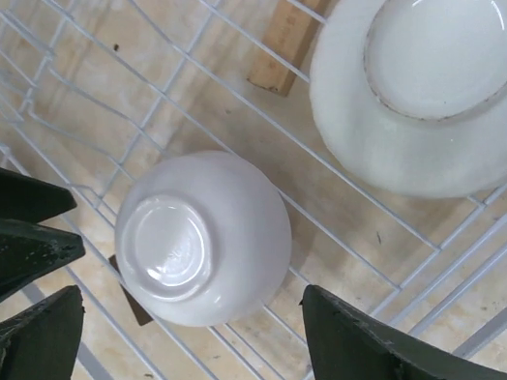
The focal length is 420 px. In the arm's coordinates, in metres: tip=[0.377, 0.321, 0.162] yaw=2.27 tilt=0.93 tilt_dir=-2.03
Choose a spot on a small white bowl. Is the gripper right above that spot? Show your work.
Small white bowl: pixel (201, 227)
Where the gripper would land: (261, 269)
Gap right in the image ~ -0.027 m
Gap up in the image ~ 0.022 m
Image right, in the arm's axes = (cos(yaw), sin(yaw)) = (cos(2.27), sin(2.27)) = (-0.644, 0.765)
Image up, in the arm's axes = (-sin(yaw), cos(yaw)) = (-0.765, -0.644)
Move = gap right * image right + gap up * image up = -0.027 * (-0.644, 0.765) + 0.022 * (-0.765, -0.644) = (0.001, -0.035) m
New position = tip + move = (0.377, 0.321) + (0.001, -0.035) = (0.378, 0.286) m
Length of the move = sqrt(0.001**2 + (-0.035)**2) = 0.035 m
Lined up (within 0.02 m)? 0.035 >= 0.02, so no
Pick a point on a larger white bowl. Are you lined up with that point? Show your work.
Larger white bowl: pixel (455, 81)
Where the gripper would land: (261, 269)
Gap right in the image ~ 0.083 m
Gap up in the image ~ 0.077 m
Image right, in the arm's axes = (cos(yaw), sin(yaw)) = (cos(2.27), sin(2.27)) = (-0.644, 0.765)
Image up, in the arm's axes = (-sin(yaw), cos(yaw)) = (-0.765, -0.644)
Move = gap right * image right + gap up * image up = 0.083 * (-0.644, 0.765) + 0.077 * (-0.765, -0.644) = (-0.112, 0.014) m
New position = tip + move = (0.377, 0.321) + (-0.112, 0.014) = (0.265, 0.335) m
Length of the move = sqrt((-0.112)**2 + 0.014**2) = 0.113 m
Lined up (within 0.02 m)? 0.113 >= 0.02, so no
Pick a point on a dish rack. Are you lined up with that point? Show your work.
Dish rack: pixel (39, 52)
Where the gripper would land: (261, 269)
Gap right in the image ~ -0.227 m
Gap up in the image ~ 0.170 m
Image right, in the arm's axes = (cos(yaw), sin(yaw)) = (cos(2.27), sin(2.27)) = (-0.644, 0.765)
Image up, in the arm's axes = (-sin(yaw), cos(yaw)) = (-0.765, -0.644)
Move = gap right * image right + gap up * image up = -0.227 * (-0.644, 0.765) + 0.170 * (-0.765, -0.644) = (0.016, -0.283) m
New position = tip + move = (0.377, 0.321) + (0.016, -0.283) = (0.393, 0.038) m
Length of the move = sqrt(0.016**2 + (-0.283)**2) = 0.283 m
Lined up (within 0.02 m)? 0.283 >= 0.02, so no
